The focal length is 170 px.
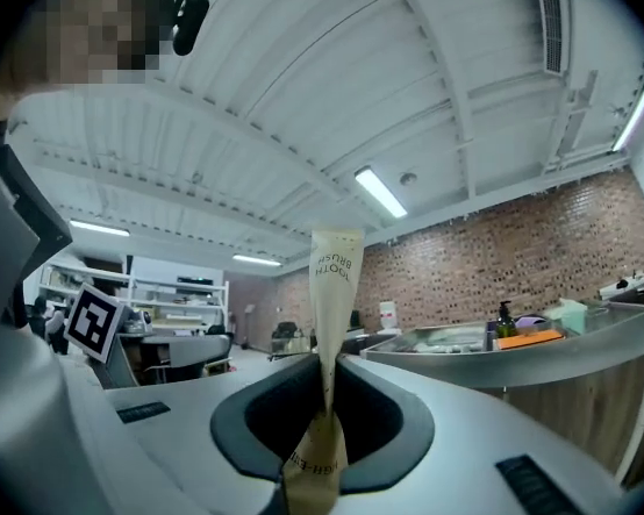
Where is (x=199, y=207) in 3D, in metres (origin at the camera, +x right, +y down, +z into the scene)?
(-2.407, -1.000, 2.966)

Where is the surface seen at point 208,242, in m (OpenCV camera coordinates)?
(-3.538, -0.492, 4.896)

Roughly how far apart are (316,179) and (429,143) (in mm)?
1874

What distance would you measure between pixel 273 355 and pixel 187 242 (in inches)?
161.81

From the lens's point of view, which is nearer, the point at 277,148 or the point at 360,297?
the point at 277,148

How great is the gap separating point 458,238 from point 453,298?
1249 millimetres

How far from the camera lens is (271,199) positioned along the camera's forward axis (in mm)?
3370

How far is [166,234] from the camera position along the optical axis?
3.956 m

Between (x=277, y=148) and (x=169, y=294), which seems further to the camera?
(x=169, y=294)

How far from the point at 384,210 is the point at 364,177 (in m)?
2.096

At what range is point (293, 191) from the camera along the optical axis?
10.523 ft

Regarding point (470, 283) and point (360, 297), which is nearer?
point (470, 283)

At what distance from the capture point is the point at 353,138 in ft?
7.185

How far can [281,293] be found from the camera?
6885 mm

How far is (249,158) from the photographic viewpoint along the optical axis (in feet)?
7.726

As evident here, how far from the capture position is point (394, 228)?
4.175 m

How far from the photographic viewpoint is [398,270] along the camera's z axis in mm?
3941
